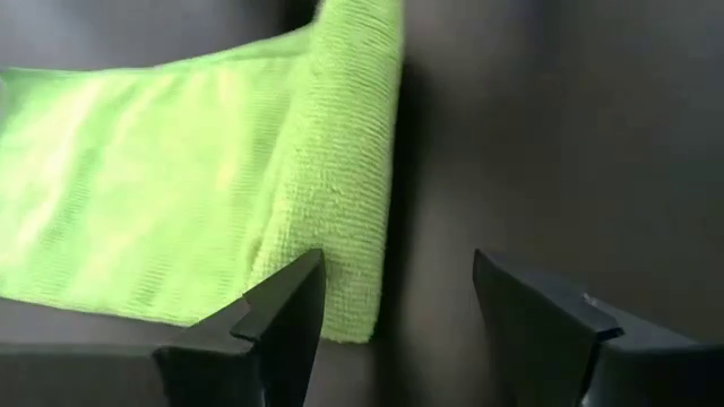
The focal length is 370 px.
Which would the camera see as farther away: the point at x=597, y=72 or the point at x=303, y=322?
the point at x=597, y=72
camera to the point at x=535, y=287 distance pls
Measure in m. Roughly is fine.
0.08 metres
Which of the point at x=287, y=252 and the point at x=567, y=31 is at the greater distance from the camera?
the point at x=567, y=31
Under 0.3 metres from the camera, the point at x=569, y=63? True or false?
true
